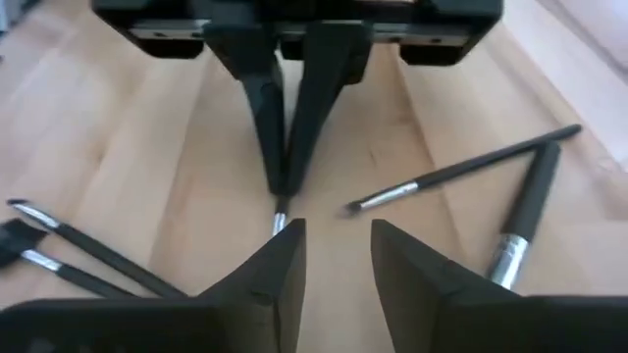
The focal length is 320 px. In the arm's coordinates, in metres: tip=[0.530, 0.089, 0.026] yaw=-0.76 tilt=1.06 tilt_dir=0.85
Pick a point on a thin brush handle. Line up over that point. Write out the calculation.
Thin brush handle: at (88, 244)
Going straight down, the gripper lands at: (342, 271)
Offset right in the image ≈ -0.116 m
Offset up in the image ≈ 0.013 m
Image right, in the arm's axes = (cos(yaw), sin(yaw)) = (cos(-0.76), sin(-0.76)) = (0.725, -0.689)
Image up, in the arm's axes = (-sin(yaw), cos(yaw)) = (0.689, 0.725)
Move = offset right * image right + offset up * image up = -0.116 * (0.725, -0.689) + 0.013 * (0.689, 0.725) = (-0.075, 0.089) m
New position = tip + move = (0.530, 0.089) + (-0.075, 0.089) = (0.455, 0.178) m
Length of the move = sqrt((-0.075)^2 + 0.089^2) = 0.116 m
Lined up before moving (within 0.02 m)? 0.116 >= 0.02, so no
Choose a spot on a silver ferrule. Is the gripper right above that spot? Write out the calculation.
Silver ferrule: at (513, 246)
Going straight down, the gripper lands at: (342, 271)
Offset right in the image ≈ 0.070 m
Offset up in the image ≈ 0.006 m
Image right, in the arm's axes = (cos(yaw), sin(yaw)) = (cos(-0.76), sin(-0.76)) = (0.725, -0.689)
Image up, in the arm's axes = (-sin(yaw), cos(yaw)) = (0.689, 0.725)
Move = offset right * image right + offset up * image up = 0.070 * (0.725, -0.689) + 0.006 * (0.689, 0.725) = (0.055, -0.044) m
New position = tip + move = (0.530, 0.089) + (0.055, -0.044) = (0.585, 0.045) m
Length of the move = sqrt(0.055^2 + (-0.044)^2) = 0.070 m
Lined up (within 0.02 m)? 0.070 >= 0.02, so no
